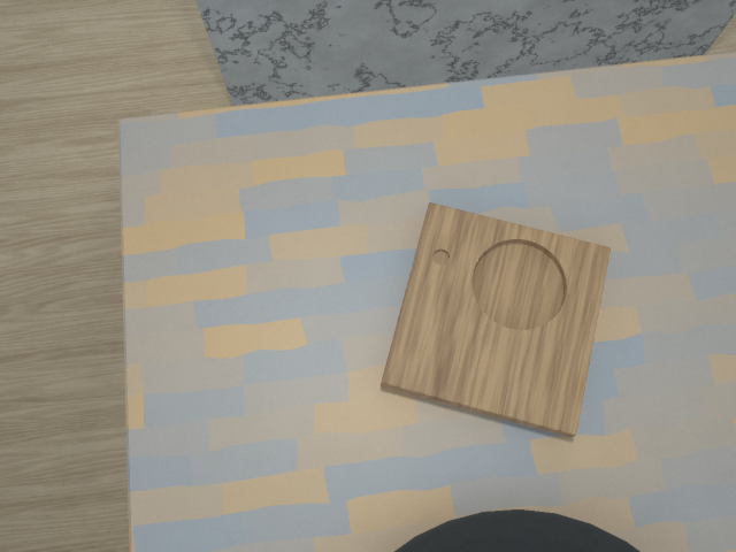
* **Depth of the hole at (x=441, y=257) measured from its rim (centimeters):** 0.3
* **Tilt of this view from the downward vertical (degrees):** 17
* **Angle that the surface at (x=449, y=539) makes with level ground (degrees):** 28
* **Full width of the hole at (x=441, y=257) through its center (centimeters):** 0.9
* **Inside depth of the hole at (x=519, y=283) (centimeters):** 0.7
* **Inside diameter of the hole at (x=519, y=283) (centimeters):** 5.3
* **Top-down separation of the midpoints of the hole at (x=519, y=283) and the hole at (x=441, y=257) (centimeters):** 4.6
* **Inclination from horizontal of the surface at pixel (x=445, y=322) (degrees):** 0
